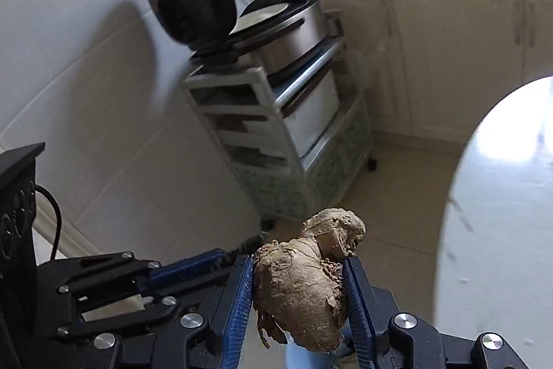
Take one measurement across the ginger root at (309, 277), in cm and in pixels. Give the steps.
True size ≈ 3.3 cm
Edge pixels: (254, 274), (341, 280)
Apparent size = √((341 − 254)² + (280 − 274)²) = 87 px
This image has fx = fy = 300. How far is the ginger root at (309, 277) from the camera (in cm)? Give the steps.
Depth = focal length × true size ÷ apparent size = 300 × 3.3 ÷ 87 = 11.4 cm
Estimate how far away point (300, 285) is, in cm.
10.3
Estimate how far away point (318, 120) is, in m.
0.852
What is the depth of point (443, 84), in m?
0.866
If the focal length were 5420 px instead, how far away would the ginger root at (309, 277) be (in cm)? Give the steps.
Depth = focal length × true size ÷ apparent size = 5420 × 3.3 ÷ 87 = 205.6 cm
